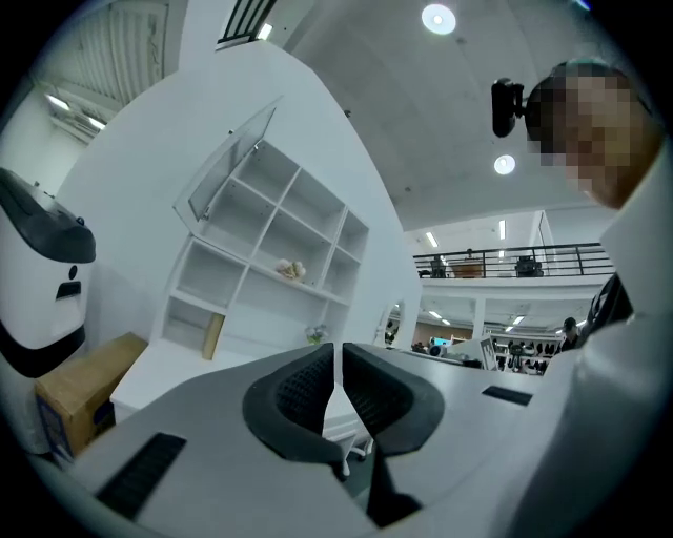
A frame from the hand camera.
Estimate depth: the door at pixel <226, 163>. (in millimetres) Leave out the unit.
470
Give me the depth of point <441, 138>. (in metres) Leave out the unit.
3.146
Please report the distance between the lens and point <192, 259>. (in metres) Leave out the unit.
0.668
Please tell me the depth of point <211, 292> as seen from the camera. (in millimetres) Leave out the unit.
753
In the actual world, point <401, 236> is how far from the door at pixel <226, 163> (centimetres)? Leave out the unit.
212.8
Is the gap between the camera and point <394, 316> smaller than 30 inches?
no
